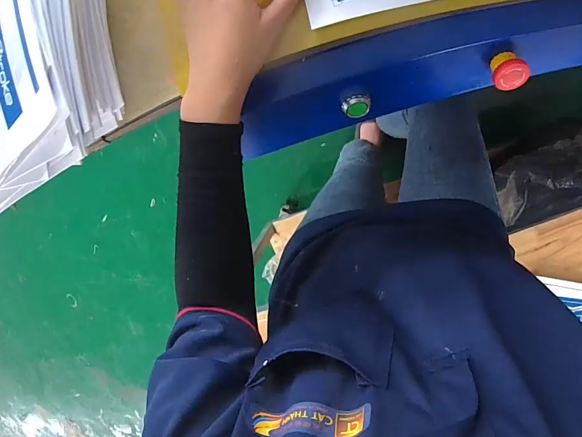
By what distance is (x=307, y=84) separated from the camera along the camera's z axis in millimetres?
364

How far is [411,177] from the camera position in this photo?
616 mm

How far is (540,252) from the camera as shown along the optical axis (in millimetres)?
593

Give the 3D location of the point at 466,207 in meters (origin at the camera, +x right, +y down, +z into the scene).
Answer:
(0.258, -0.016, 0.544)

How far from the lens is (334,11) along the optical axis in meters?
0.293

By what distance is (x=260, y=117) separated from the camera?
401mm

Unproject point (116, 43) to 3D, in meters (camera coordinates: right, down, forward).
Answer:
(-0.197, -0.174, 0.360)

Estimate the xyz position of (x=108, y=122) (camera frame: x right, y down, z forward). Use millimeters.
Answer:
(-180, -86, 343)

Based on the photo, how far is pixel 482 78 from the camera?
0.350 meters

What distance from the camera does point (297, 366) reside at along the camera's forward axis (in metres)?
0.270

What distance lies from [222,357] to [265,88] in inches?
9.74

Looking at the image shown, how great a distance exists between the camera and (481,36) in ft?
0.996

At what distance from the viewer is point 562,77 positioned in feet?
3.907
